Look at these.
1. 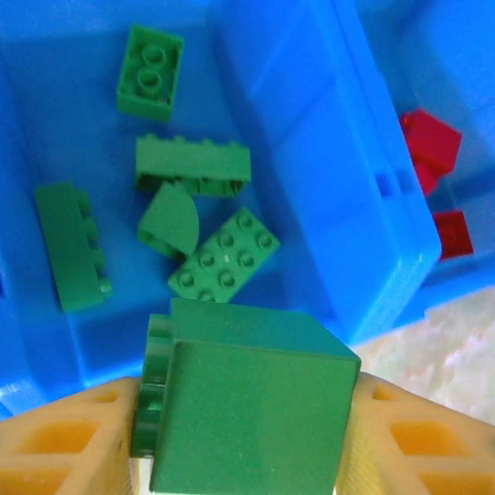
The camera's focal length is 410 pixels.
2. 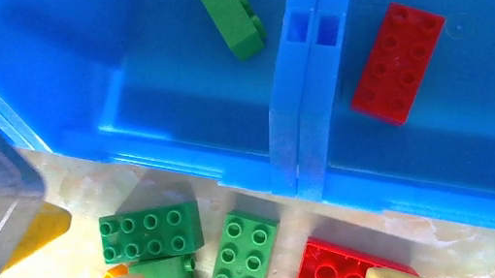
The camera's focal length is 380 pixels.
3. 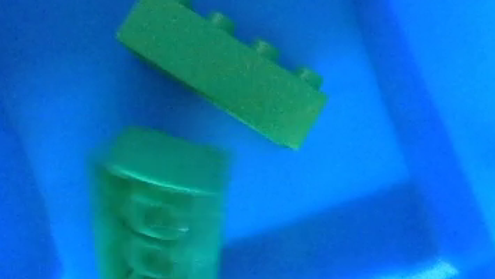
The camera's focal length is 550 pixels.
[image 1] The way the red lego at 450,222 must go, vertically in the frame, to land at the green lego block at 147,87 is up.
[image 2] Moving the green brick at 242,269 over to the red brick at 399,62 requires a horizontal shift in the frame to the right.
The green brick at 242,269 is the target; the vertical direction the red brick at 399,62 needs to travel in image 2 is down.
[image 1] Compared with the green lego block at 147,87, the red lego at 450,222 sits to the right in the photo.
